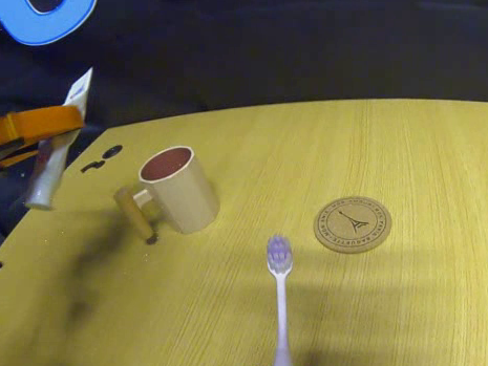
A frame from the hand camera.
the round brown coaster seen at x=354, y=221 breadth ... 92 mm
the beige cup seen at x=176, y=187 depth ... 401 mm
